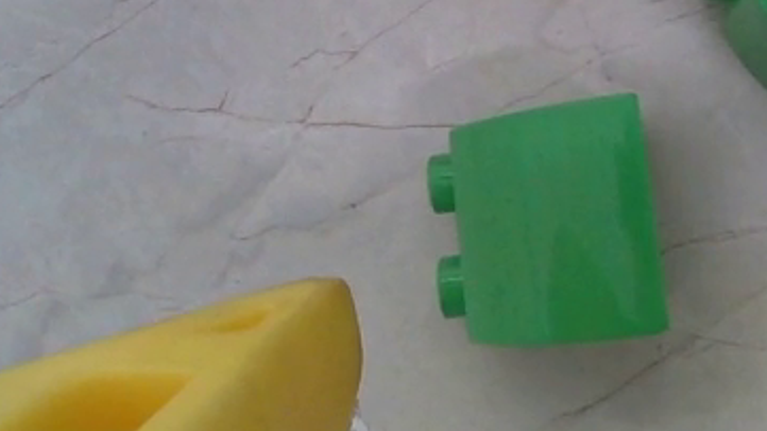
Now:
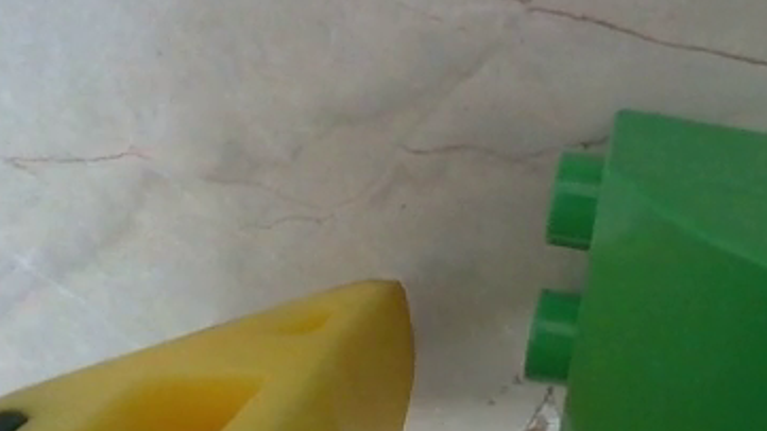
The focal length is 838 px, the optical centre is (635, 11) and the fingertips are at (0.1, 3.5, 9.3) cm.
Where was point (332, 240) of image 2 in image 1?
[162, 306]
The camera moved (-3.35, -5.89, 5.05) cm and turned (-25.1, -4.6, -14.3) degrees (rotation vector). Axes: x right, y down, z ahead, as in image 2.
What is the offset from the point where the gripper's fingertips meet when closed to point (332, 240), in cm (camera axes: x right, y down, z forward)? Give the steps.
Match in image 1: (162, 306)
Lens distortion: small
Without the rotation = (162, 306) rotated by (25.1, 4.6, 14.3) degrees = (248, -182)
Disparity in y = -182 - 240 = -422 px
Pixels from centre = -182 - 11 = -193 px
Depth = (focal length * move down - pixels from centre * move ahead) / disparity = (838 * (-5.89) - (-193) * 5.05) / (-422) = (-4935.82 - (-974.65)) / (-422) = -3961.17 / (-422) = 9.4 cm
Right of the camera = (x - centre x) * depth / focal length = (332 - 635) * 9.4 / 838 = -3.4 cm
Down from the camera = (y - centre y) * depth / focal length = (240 - 11) * 9.4 / 838 = 2.6 cm
Offset = (right, down, depth) - fingertips = (-3.4, 2.6, 9.4) - (0.1, 3.5, 9.3) = (-3.5, -0.9, 0.1) cm
Between the fingers? maybe
